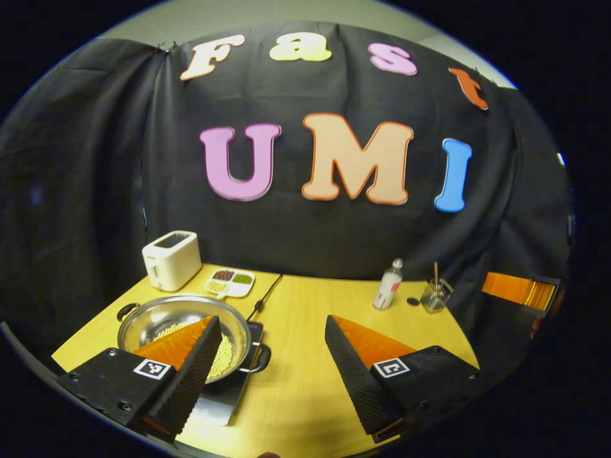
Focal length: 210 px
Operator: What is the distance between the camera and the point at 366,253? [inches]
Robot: Roughly 26.7 inches.
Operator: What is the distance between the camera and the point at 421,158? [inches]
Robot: Roughly 21.1 inches.
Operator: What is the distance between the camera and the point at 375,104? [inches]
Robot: Roughly 19.6 inches.
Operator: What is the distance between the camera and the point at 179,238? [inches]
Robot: Roughly 23.5 inches.
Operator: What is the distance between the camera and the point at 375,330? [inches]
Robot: Roughly 18.8 inches.
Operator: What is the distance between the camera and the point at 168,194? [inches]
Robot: Roughly 25.8 inches.
